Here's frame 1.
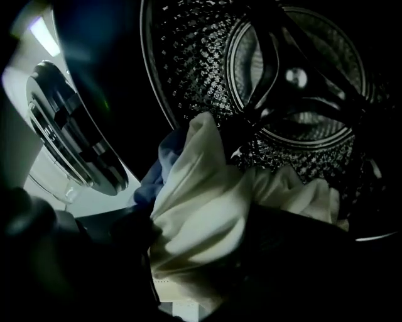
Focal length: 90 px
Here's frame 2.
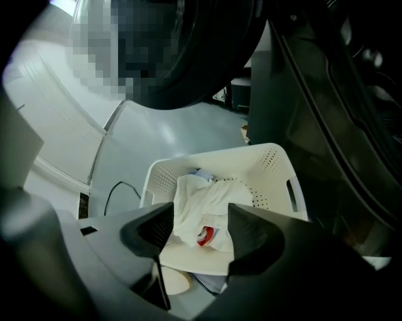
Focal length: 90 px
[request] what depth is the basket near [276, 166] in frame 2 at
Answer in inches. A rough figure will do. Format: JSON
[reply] {"result_in": 8}
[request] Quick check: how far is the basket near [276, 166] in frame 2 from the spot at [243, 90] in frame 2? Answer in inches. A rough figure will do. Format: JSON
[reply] {"result_in": 14}
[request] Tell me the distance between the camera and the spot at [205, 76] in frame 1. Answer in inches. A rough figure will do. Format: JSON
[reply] {"result_in": 10}
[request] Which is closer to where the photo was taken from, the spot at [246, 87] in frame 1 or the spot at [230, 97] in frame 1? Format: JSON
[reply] {"result": "spot at [246, 87] in frame 1"}
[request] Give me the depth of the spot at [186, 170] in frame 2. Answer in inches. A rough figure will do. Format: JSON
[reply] {"result_in": 11}
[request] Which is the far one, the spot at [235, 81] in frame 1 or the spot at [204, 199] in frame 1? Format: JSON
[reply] {"result": "spot at [235, 81] in frame 1"}
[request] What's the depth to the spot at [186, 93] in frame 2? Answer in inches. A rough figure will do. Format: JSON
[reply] {"result_in": 7}
